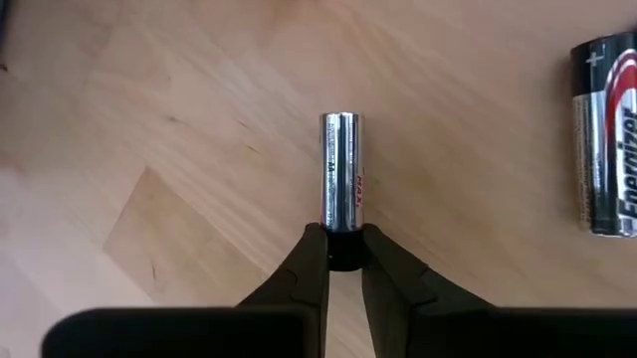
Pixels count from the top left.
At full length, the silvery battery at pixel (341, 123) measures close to 3.4 cm.
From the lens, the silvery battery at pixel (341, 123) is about 9.1 cm away.
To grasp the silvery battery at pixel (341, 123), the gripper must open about 1.2 cm.
